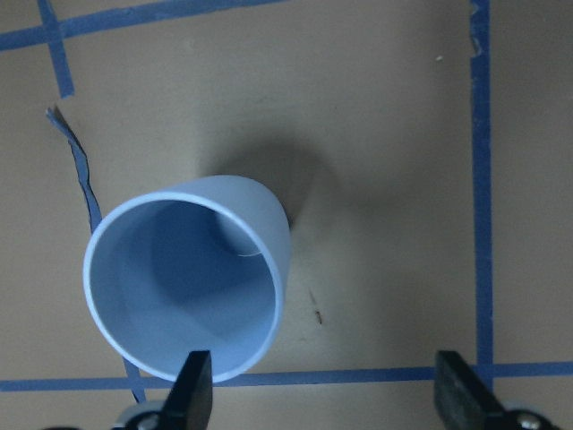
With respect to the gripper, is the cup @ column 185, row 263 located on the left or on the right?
left
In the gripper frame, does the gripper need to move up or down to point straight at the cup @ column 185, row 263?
up
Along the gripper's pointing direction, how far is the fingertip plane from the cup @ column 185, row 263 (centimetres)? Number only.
6.9
